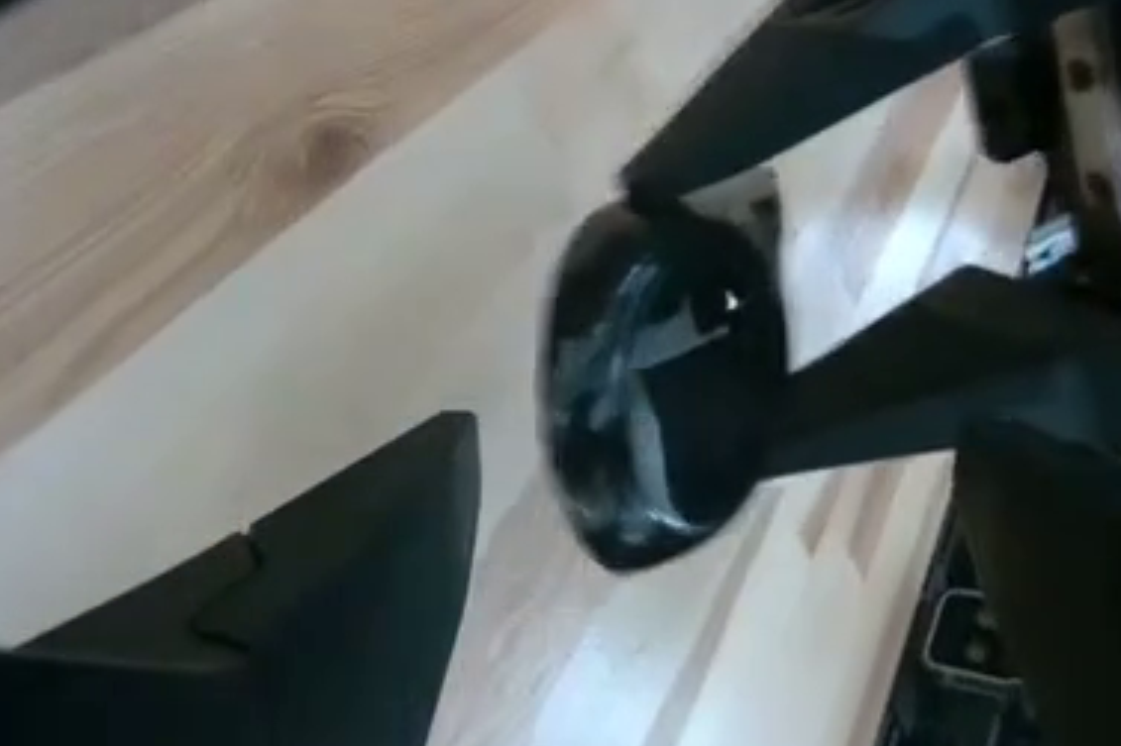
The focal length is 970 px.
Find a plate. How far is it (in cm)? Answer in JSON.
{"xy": [637, 381], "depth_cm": 11.8}
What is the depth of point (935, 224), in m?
0.512
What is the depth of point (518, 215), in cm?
24.8
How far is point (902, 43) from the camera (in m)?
0.132
